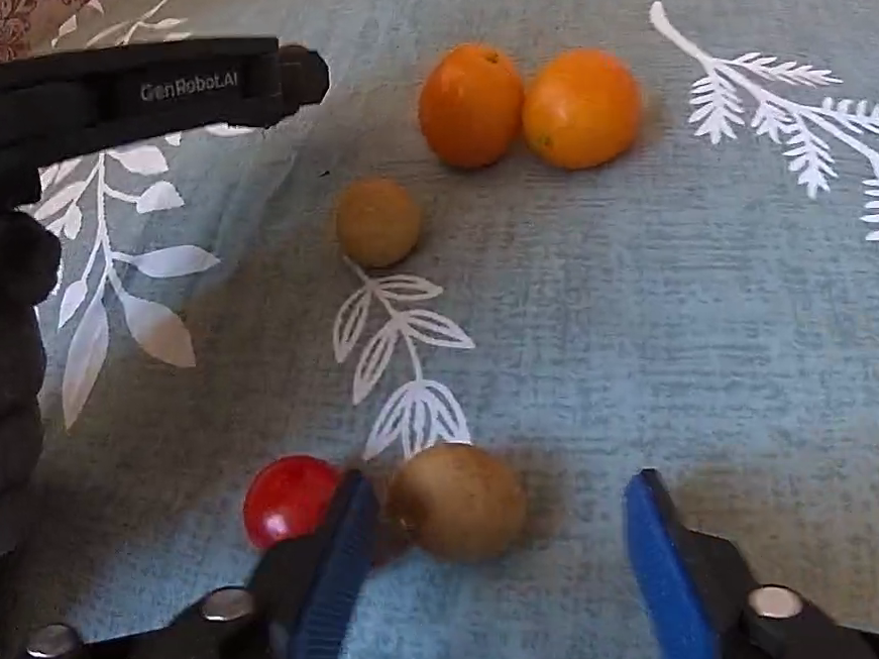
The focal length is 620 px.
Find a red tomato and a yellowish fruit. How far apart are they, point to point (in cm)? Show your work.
Red tomato: at (287, 500), depth ≈ 12.1 cm
Yellowish fruit: at (460, 500), depth ≈ 12.0 cm
Difference in the image plane ≈ 3.7 cm
Depth difference = 12.1 − 12.0 = 0.1 cm
Distance = √(difference in the image plane² + depth difference²) = √(3.7² + 0.1²) = 3.7 cm
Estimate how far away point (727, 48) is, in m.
0.235
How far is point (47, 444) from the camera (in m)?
0.161
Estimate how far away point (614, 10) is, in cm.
26.3
